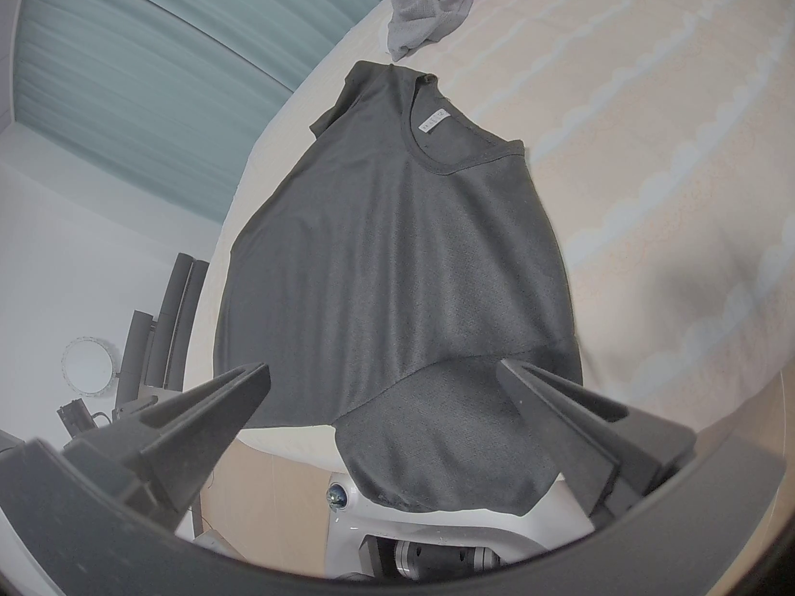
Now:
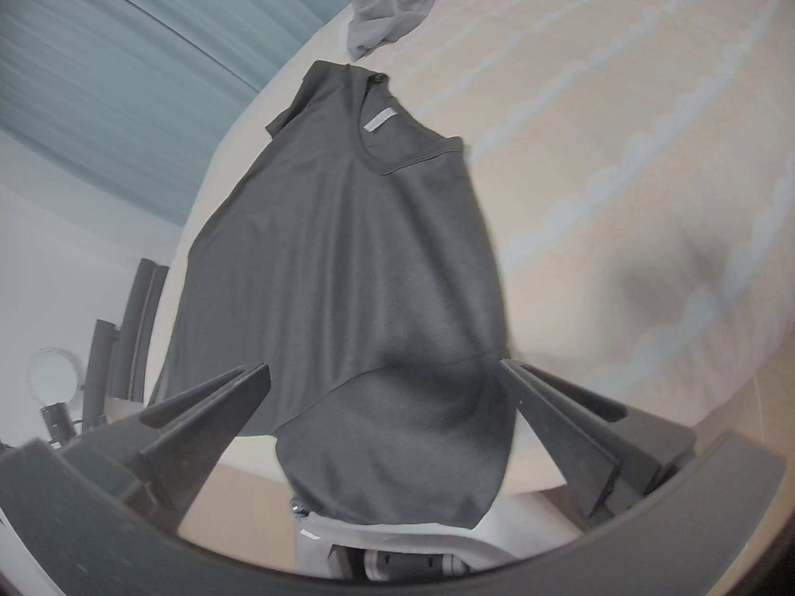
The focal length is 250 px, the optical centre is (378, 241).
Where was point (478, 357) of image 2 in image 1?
[548, 347]
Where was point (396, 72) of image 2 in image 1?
[443, 73]
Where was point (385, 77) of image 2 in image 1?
[434, 78]
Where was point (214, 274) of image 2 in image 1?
[262, 269]
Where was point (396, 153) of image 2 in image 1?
[455, 153]
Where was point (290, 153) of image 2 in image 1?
[338, 151]
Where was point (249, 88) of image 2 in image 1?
[282, 88]
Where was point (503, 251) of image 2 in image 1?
[566, 250]
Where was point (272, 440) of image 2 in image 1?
[331, 429]
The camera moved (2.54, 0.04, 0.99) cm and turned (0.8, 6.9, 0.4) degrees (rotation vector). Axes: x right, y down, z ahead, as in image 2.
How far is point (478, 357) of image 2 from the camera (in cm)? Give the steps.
Match in image 1: (548, 347)
Lens distortion: too large to triangulate
Depth by eye ≈ 10.9 cm
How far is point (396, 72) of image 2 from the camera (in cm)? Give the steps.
Match in image 1: (443, 73)
Lens distortion: too large to triangulate
Depth by eye ≈ 26.9 cm
